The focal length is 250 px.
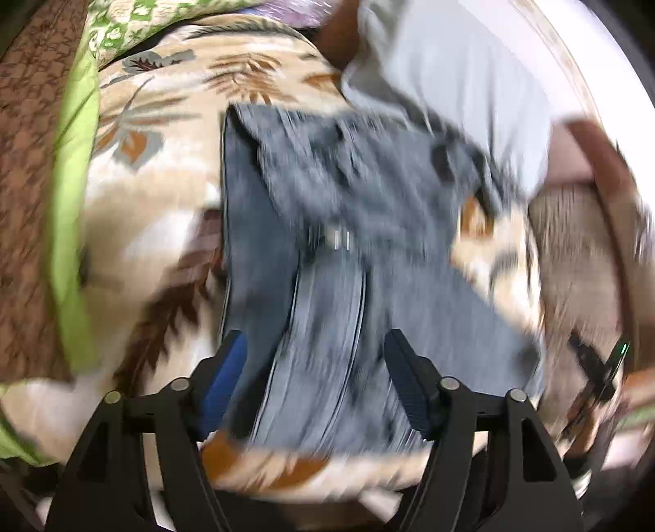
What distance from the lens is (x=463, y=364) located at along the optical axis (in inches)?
10.21

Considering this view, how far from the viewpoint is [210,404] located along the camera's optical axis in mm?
69

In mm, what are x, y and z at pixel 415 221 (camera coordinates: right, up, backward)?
(128, 59, -299)

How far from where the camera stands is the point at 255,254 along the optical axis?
0.198 meters

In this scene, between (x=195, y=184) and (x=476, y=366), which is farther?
(x=476, y=366)

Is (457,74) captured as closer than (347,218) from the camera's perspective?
No

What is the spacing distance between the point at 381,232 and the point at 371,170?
0.288 feet

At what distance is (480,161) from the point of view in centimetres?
39.1

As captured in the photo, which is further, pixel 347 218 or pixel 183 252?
pixel 347 218

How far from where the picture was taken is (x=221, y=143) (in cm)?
22.7

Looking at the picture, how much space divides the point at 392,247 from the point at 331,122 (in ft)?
0.597

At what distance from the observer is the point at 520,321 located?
390 mm

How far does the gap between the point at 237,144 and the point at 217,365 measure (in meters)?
0.223

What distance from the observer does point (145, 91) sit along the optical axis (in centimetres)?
19.2

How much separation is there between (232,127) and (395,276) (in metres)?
0.235

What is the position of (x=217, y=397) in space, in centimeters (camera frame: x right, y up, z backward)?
(-3.4, -4.5, -7.5)

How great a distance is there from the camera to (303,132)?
26.6 cm
